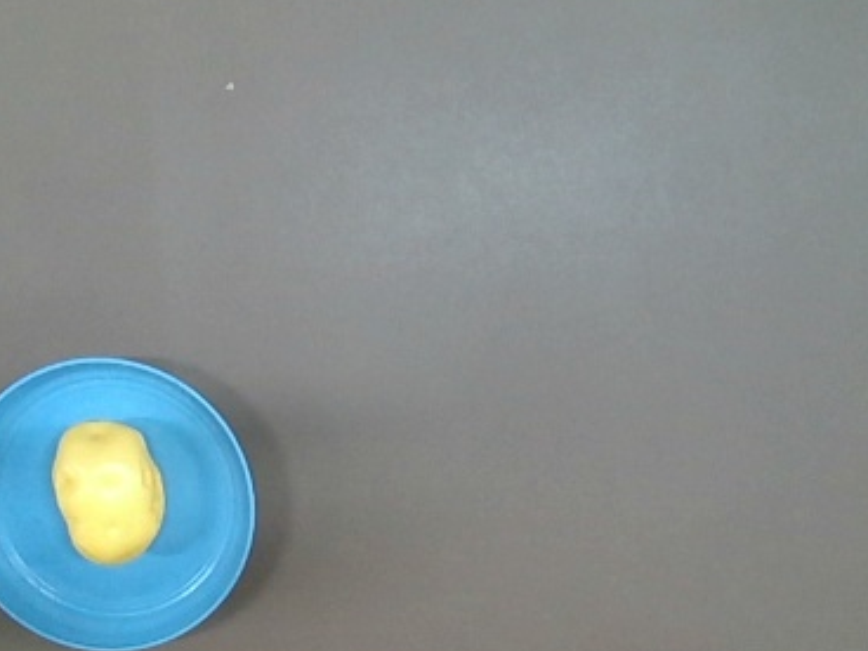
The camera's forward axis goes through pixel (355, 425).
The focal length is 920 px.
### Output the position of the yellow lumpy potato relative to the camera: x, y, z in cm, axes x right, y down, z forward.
[-15.3, 4.1, 56.8]

